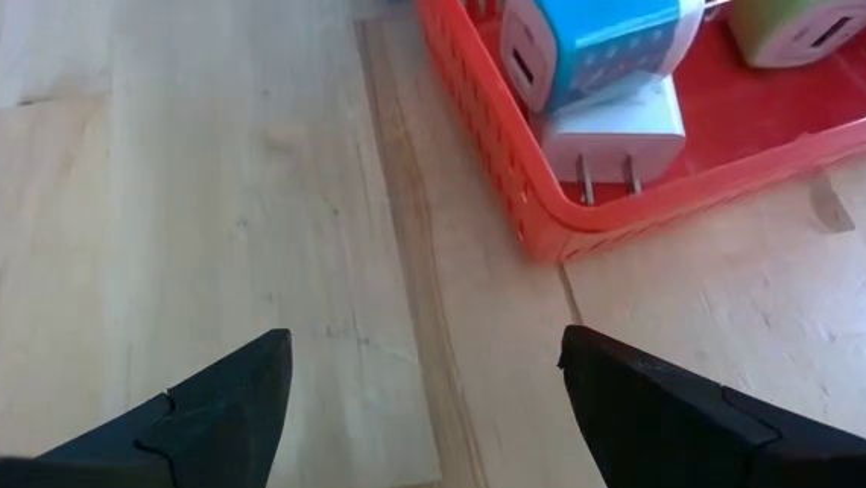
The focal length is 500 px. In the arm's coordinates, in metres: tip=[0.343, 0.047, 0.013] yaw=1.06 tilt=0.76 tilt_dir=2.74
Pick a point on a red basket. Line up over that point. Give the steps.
Red basket: at (777, 122)
Spot straight below the gripper: (441, 379)
Gap right in the picture ≈ 0.106 m
Gap up in the picture ≈ 0.077 m
Picture right, in the arm's axes = (cos(yaw), sin(yaw)) = (cos(1.06), sin(1.06)) = (0.489, 0.872)
Picture up, in the arm's axes = (-sin(yaw), cos(yaw)) = (-0.872, 0.489)
Move = gap right × picture right + gap up × picture up = 0.106 × (0.489, 0.872) + 0.077 × (-0.872, 0.489) = (-0.015, 0.130) m
New position = tip + move = (0.343, 0.047) + (-0.015, 0.130) = (0.328, 0.177) m
Distance to move = √((-0.015)² + 0.130²) = 0.131 m
Lined up to begin with (within 0.02 m)? 0.131 ≥ 0.02, so no
